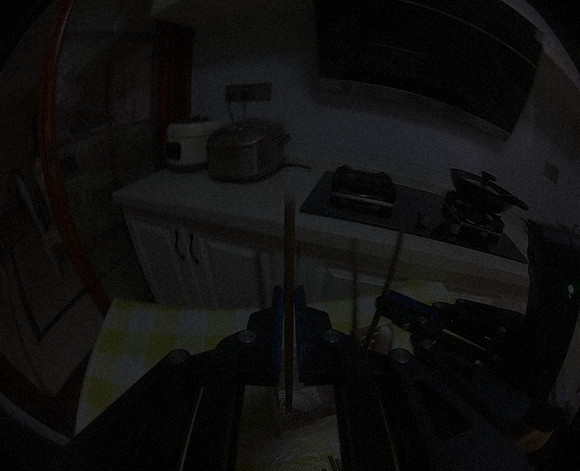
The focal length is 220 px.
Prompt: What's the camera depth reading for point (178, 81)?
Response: Point (178, 81) sits about 91.5 cm away.

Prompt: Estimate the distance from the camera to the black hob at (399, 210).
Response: 63.2 cm.

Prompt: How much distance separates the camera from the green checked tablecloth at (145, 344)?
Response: Somewhere near 31.1 cm.

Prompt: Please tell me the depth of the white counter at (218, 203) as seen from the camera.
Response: The white counter at (218, 203) sits about 61.7 cm away.

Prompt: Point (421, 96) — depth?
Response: Approximately 63.2 cm.

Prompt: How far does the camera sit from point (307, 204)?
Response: 60.9 cm or so.

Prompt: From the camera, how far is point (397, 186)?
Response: Looks like 85.1 cm.

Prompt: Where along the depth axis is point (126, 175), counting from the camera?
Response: 90.8 cm, roughly.

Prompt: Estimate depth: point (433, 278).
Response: I'd estimate 49.5 cm.

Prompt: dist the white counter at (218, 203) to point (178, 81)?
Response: 93.8 cm

